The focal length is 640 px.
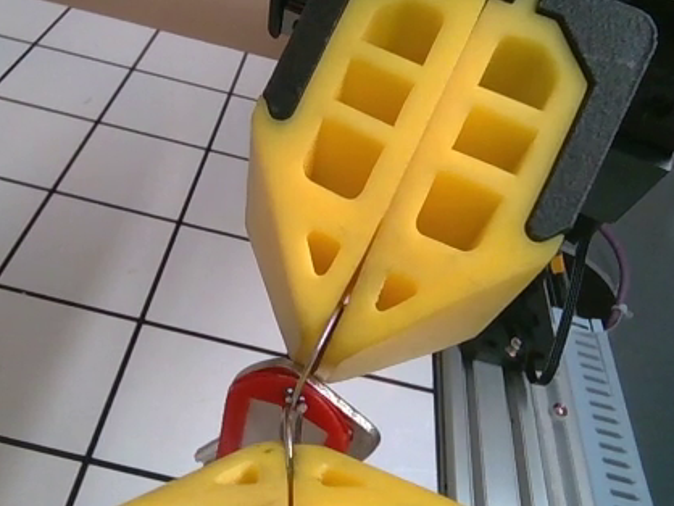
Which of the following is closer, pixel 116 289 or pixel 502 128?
pixel 502 128

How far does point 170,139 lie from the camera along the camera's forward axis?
549 millimetres

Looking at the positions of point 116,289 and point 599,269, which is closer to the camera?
point 116,289

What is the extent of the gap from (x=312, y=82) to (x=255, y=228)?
0.026 metres

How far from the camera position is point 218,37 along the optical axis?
745mm

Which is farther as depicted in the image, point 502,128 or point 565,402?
point 565,402

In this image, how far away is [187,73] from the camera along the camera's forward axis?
634 mm

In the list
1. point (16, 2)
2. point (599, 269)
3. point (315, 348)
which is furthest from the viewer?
point (16, 2)

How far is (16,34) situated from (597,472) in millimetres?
630

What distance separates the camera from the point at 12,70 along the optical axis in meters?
0.562

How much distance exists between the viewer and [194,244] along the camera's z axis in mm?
468

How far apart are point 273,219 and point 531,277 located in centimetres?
4.1

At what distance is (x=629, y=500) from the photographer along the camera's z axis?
16.28 inches

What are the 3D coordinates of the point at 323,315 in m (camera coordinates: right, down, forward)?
(-0.002, 0.009, 0.094)

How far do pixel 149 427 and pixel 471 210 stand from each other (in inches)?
12.03

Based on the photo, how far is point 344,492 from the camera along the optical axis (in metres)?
0.076

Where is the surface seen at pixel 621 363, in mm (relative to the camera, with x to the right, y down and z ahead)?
(212, 83, 499)

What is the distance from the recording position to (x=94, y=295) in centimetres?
41.1

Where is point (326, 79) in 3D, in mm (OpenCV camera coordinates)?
(-2, -27, 100)

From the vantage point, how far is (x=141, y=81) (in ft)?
1.972

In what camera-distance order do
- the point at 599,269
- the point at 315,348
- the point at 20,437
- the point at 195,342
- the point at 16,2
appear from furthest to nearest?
the point at 16,2, the point at 599,269, the point at 195,342, the point at 20,437, the point at 315,348

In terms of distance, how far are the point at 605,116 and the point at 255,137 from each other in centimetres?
5.3

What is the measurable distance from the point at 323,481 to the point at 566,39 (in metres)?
0.076
